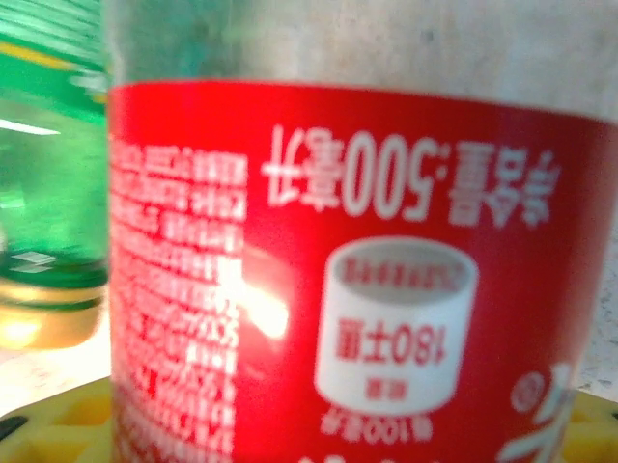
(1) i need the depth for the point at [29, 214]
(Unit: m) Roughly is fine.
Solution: roughly 0.09 meters
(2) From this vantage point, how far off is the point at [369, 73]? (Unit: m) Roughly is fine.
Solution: roughly 0.12 meters
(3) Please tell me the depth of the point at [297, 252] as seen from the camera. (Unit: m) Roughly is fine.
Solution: roughly 0.04 meters
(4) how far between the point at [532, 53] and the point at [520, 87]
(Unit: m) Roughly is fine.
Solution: roughly 0.01 meters
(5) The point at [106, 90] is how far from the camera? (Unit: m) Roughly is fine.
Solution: roughly 0.08 meters
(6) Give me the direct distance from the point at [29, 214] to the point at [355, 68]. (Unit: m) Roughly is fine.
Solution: roughly 0.10 meters
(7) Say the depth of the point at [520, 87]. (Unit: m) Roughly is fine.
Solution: roughly 0.11 meters
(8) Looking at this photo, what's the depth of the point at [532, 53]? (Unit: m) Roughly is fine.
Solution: roughly 0.11 meters
